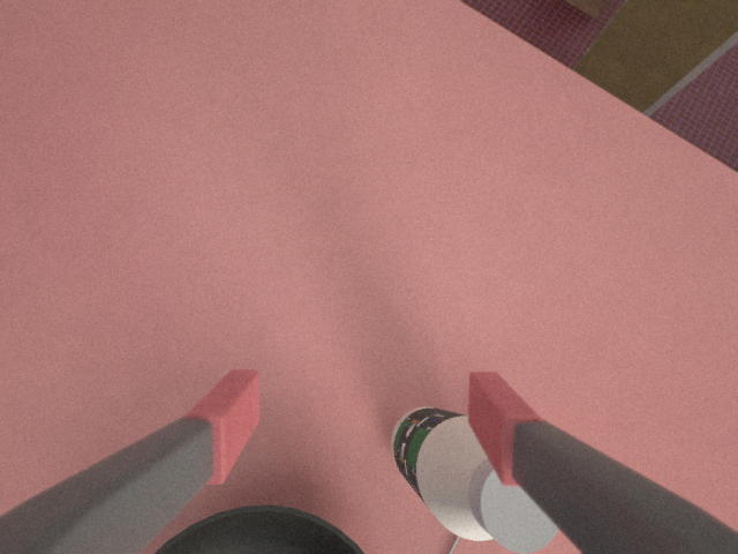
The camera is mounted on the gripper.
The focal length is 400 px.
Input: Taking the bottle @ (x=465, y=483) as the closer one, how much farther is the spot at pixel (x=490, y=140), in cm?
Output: About 19.1 centimeters further away.
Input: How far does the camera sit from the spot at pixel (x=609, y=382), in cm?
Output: Roughly 30.7 centimeters.
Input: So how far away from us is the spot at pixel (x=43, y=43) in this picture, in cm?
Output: That's 33.5 centimeters.
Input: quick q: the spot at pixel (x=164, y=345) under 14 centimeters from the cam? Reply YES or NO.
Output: NO.
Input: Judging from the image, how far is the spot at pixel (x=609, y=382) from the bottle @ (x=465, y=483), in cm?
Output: Straight line: 20.5 centimeters.
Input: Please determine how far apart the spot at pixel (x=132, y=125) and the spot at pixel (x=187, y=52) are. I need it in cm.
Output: My estimate is 8.1 centimeters.
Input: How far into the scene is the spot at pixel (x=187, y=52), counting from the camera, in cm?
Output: It's roughly 34.6 centimeters from the lens.
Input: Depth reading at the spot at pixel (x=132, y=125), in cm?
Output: Looks like 32.4 centimeters.
